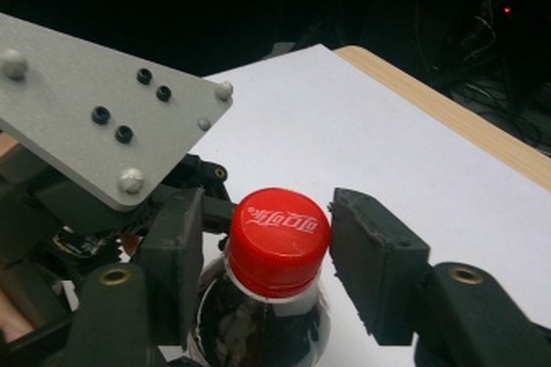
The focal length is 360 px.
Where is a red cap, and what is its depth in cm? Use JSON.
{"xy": [279, 238], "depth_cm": 9.4}
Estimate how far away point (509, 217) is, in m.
0.37
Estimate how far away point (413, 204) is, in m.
0.38
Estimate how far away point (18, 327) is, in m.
0.12
